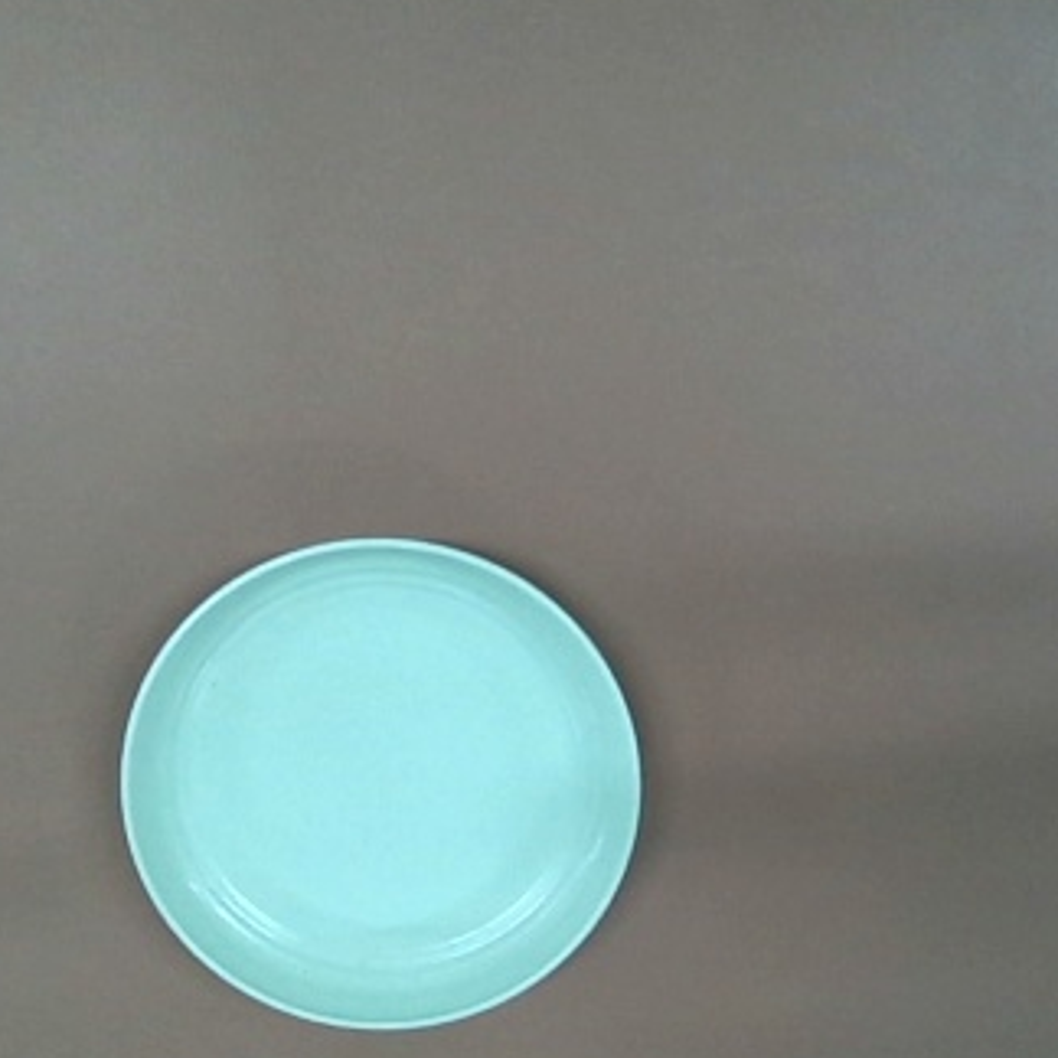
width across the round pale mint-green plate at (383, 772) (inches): 7.8
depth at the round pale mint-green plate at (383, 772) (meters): 0.502
